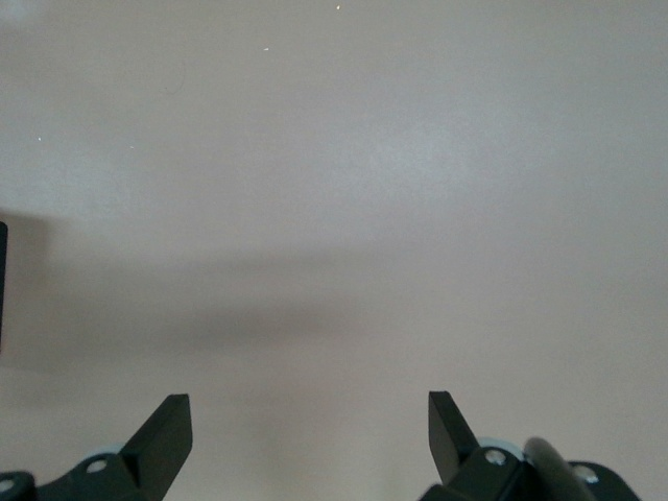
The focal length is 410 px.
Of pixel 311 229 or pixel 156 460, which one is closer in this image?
pixel 156 460

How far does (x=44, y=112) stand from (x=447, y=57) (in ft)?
1.93

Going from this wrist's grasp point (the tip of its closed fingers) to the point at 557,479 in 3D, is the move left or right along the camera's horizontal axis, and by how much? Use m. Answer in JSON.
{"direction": "right", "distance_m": 0.065}

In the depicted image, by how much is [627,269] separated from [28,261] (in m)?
0.90

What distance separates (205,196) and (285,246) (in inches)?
5.50

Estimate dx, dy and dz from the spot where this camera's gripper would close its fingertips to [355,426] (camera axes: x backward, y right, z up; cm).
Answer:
(-47.0, 4.0, -21.5)

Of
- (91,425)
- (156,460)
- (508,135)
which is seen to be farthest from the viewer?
(91,425)

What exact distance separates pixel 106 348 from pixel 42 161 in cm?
30.1

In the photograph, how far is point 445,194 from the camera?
1.902ft

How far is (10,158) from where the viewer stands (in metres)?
0.60

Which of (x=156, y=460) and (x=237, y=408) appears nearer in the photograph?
(x=156, y=460)

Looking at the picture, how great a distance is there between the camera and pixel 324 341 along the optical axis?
0.62 m

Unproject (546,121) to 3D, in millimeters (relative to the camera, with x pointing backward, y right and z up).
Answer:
(-560, 293, 182)

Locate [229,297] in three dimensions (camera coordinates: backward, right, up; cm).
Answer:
(-61.5, -16.4, -7.0)

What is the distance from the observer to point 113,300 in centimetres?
62.4

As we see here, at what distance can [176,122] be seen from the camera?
0.58 m

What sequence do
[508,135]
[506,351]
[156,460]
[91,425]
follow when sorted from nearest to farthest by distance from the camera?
[156,460]
[508,135]
[506,351]
[91,425]

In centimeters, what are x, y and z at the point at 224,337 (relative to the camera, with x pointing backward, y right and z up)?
(-62.4, -17.3, -13.2)

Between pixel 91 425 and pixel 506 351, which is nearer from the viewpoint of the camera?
pixel 506 351

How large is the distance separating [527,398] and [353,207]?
1.297ft

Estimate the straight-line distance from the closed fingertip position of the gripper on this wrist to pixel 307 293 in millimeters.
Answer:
446

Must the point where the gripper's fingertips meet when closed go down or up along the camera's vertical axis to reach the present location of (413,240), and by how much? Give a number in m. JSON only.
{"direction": "up", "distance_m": 0.077}

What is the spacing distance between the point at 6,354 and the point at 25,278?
5.23 inches

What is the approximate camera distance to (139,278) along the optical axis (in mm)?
617

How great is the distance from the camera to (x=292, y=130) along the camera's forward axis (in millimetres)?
577

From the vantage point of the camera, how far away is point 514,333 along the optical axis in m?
0.60

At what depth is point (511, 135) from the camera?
1.852 ft
